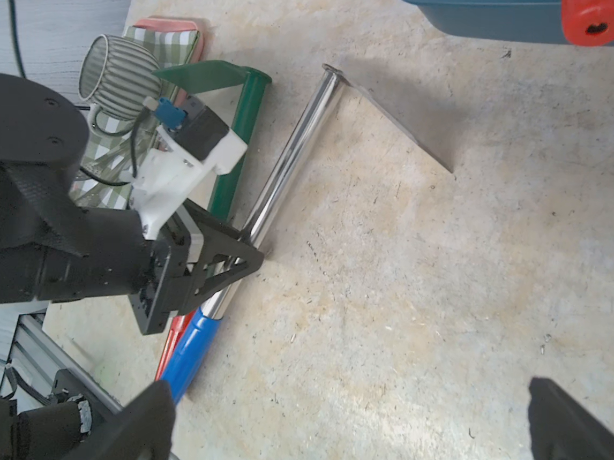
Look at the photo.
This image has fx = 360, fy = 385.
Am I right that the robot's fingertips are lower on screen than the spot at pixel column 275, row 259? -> Yes.
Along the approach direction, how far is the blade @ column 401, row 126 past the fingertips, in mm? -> 215 millimeters.
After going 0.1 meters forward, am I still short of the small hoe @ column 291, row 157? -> Yes.
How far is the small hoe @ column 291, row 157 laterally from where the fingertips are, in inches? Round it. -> Left 2 inches.
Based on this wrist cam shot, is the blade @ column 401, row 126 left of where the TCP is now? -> No.
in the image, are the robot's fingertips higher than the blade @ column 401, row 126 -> No.
